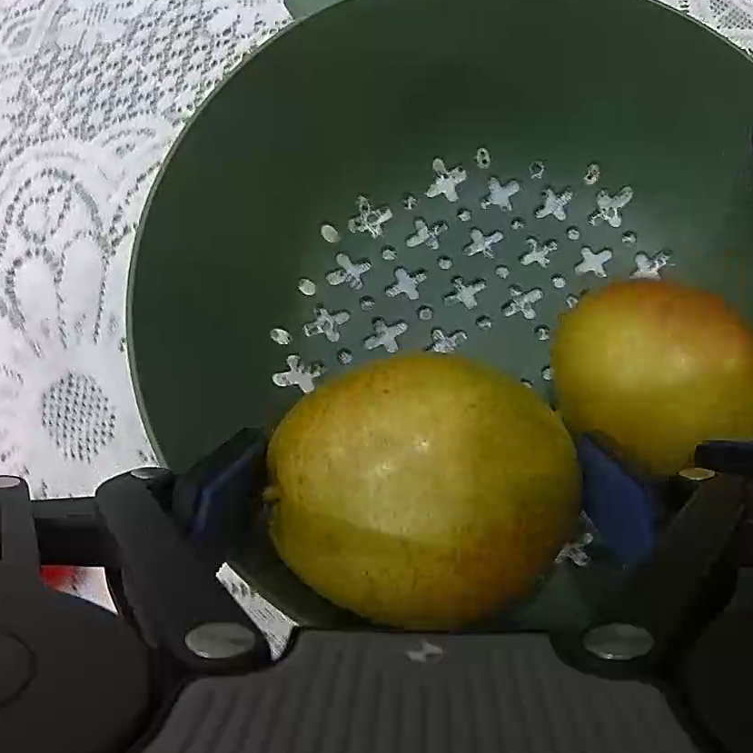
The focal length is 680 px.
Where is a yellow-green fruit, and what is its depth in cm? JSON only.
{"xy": [426, 480], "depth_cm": 11.5}
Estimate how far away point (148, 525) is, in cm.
8.3
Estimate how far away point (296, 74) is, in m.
0.191
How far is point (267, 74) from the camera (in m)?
0.185
